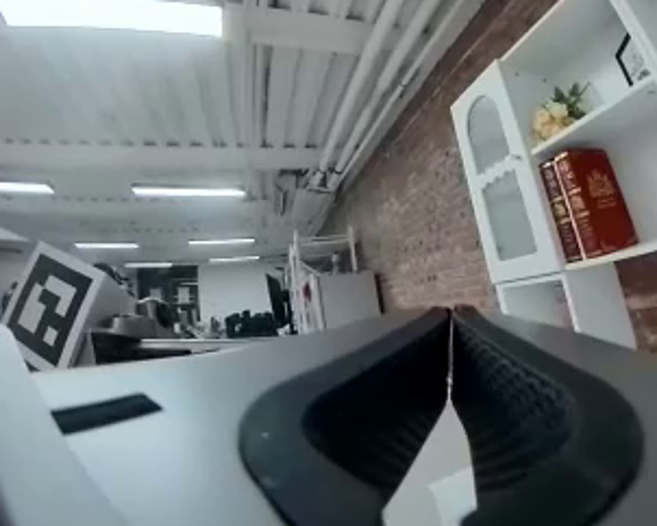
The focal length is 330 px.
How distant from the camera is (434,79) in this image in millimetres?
1704

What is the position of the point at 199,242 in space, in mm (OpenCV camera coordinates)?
(-1900, -236, 5153)

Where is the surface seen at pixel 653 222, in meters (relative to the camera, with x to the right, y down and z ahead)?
(0.791, -0.038, 0.562)

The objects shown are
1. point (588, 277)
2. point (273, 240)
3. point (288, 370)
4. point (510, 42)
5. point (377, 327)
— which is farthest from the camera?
point (273, 240)

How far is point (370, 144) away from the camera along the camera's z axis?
2.822 metres

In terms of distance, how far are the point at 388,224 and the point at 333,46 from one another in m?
1.485

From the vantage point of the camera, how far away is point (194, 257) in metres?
5.310

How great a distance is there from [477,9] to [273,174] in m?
3.327

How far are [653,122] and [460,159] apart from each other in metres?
1.094

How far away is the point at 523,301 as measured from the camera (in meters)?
0.937

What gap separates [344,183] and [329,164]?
0.742m

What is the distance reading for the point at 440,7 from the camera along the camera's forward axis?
1.162 meters

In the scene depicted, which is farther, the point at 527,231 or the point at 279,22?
the point at 279,22

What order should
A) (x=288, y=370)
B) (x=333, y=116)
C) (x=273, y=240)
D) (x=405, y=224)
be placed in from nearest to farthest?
1. (x=288, y=370)
2. (x=405, y=224)
3. (x=333, y=116)
4. (x=273, y=240)

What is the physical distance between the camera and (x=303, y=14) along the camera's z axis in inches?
65.91

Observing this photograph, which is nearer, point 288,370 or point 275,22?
point 288,370

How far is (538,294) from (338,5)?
1899mm

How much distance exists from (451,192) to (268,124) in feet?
7.037

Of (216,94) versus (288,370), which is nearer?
(288,370)

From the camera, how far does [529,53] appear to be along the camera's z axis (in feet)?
2.219

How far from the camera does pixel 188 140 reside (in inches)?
133.76

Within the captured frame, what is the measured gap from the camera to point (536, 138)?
2.361ft

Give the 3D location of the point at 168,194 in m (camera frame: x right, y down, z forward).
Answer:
(-1.915, -0.698, 4.010)
